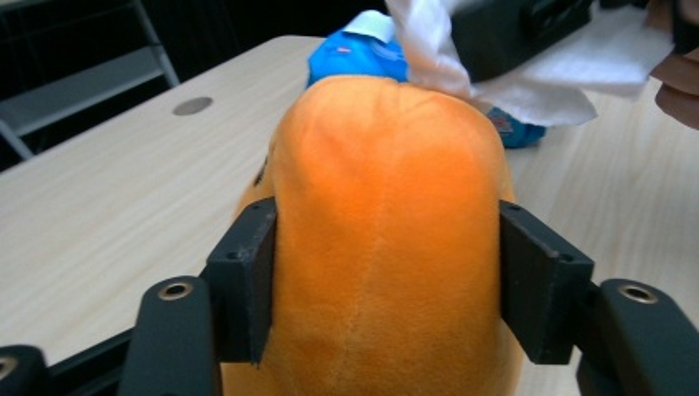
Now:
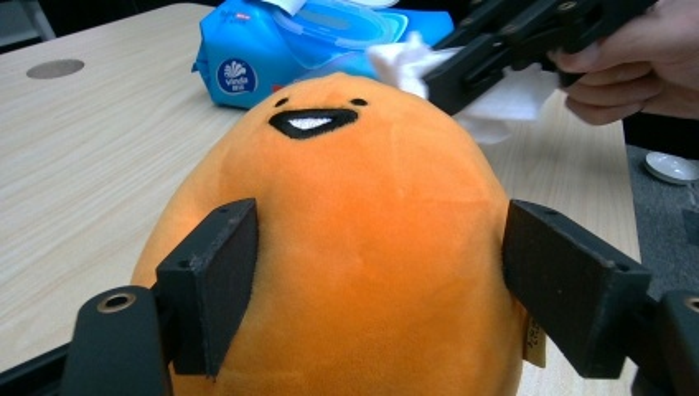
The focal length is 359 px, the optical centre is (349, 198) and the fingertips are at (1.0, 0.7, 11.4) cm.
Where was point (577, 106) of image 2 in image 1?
[677, 99]
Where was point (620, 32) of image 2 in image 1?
out of view
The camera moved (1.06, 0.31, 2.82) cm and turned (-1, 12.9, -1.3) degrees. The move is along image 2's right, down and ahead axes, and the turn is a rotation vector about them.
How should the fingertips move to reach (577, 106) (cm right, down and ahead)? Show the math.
Same point in image 1: (677, 99)
Lens distortion: too large to triangulate
Depth by eye ≈ 21.8 cm
Right of the camera ≈ 14.0 cm
Down from the camera ≈ -5.6 cm
Offset = (right, down, depth) - fingertips = (14.0, -5.6, 21.8) - (1.0, 0.7, 11.4) = (13.0, -6.3, 10.4) cm
Between the fingers? no
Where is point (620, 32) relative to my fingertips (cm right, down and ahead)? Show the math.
Same point in image 1: out of view, so can't triangulate
Depth by eye ≈ 16.2 cm
Right of the camera ≈ 12.4 cm
Down from the camera ≈ -7.6 cm
Offset = (right, down, depth) - fingertips = (12.4, -7.6, 16.2) - (1.0, 0.7, 11.4) = (11.4, -8.3, 4.8) cm
Between the fingers? no
